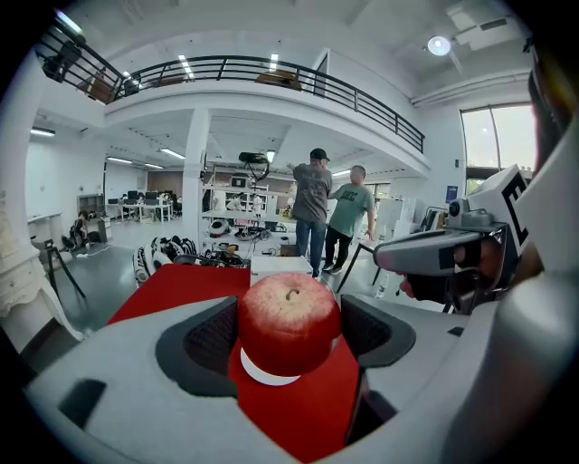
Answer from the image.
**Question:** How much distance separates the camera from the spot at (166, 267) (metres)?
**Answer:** About 0.48 m

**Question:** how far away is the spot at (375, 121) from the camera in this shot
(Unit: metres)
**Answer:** About 2.26 m

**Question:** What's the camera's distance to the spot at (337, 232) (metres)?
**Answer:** About 1.98 m

